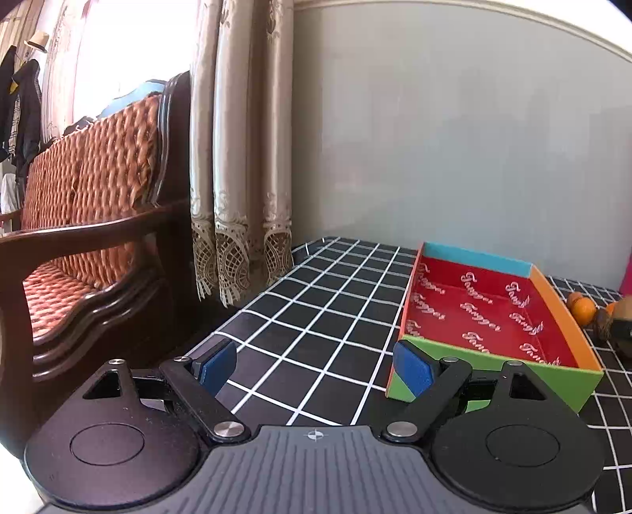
**closest to cam between the woven orange cushion at 79,190 and point 365,361?**
point 365,361

**Give me the range from the camera to point 299,254.**
611 mm

**Find the distance between point 143,278 and the camera.**
582 mm

**Can you tell me which is farther away, point 398,276 or point 384,333?**
point 398,276

**the depth at point 466,428?**
56 mm

**Estimate the true distance between point 398,276 and the woven orange cushion at 79,190.**
977 mm

